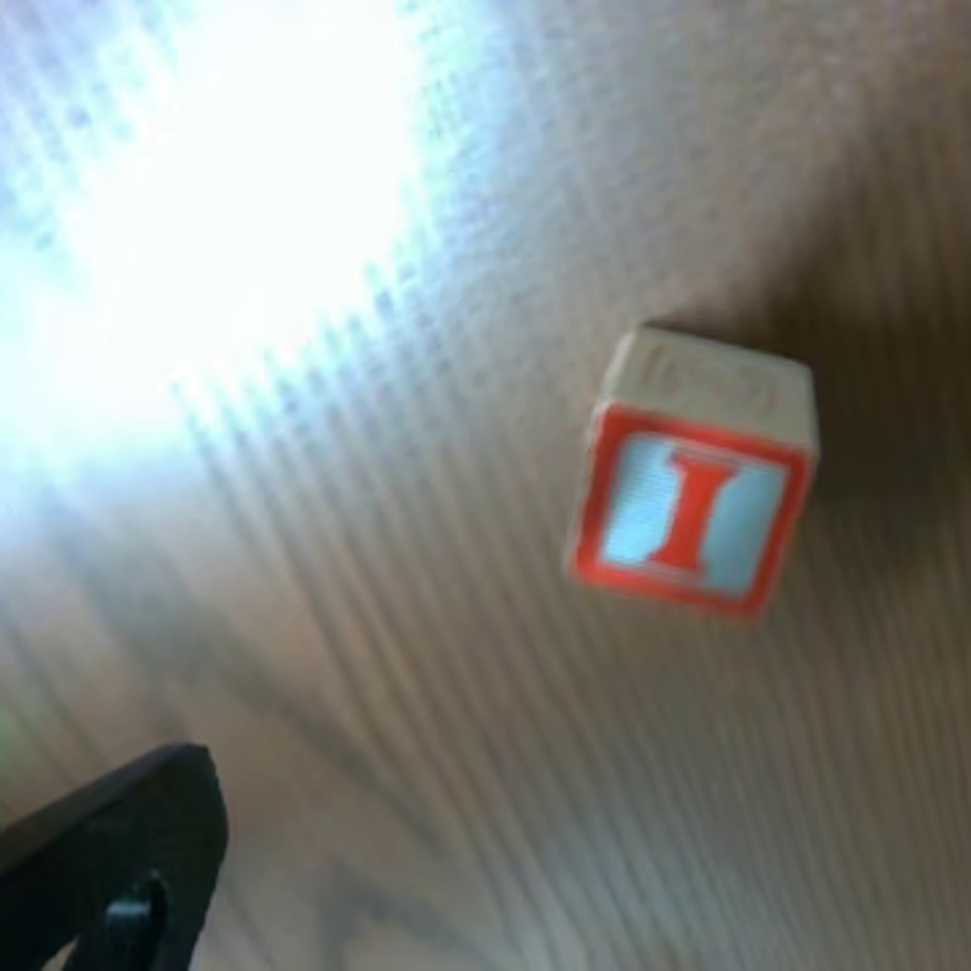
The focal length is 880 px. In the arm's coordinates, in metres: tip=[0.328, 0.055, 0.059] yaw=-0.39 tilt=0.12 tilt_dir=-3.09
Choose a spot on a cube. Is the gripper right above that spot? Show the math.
Cube: pixel (702, 454)
Going straight down, the gripper lands at: (641, 582)
Offset right in the image ≈ 0.007 m
Offset up in the image ≈ 0.021 m
Image right, in the arm's axes = (cos(yaw), sin(yaw)) = (cos(-0.39), sin(-0.39)) = (0.925, -0.380)
Image up, in the arm's axes = (-sin(yaw), cos(yaw)) = (0.380, 0.925)
Move = offset right × image right + offset up × image up = 0.007 × (0.925, -0.380) + 0.021 × (0.380, 0.925) = (0.014, 0.017) m
Goal = tip + move = (0.328, 0.055) + (0.014, 0.017) = (0.342, 0.072) m
Length of the move = √(0.014² + 0.017²) = 0.022 m
Lined up (within 0.02 m)? 0.022 ≥ 0.02, so no
